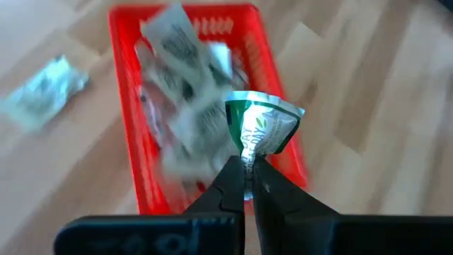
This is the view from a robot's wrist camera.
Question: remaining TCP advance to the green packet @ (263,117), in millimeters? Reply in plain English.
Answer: Moving straight along its axis, the tool tip reaches the level of the green packet @ (263,117) after 9 millimeters.

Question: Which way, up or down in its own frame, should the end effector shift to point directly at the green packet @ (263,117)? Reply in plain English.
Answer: For pointing at the green packet @ (263,117), the required vertical shift in gripper coordinates is up.

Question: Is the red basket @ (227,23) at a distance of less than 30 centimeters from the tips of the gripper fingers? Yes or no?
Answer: Yes.

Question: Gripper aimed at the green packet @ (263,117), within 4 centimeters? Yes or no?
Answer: Yes.

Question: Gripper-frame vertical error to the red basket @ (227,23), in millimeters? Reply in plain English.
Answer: In the gripper's own frame, the vertical correction needed to align with the red basket @ (227,23) is 74 millimeters up.

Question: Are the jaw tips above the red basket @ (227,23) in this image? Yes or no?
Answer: No.

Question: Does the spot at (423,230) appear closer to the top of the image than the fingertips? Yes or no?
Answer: No.

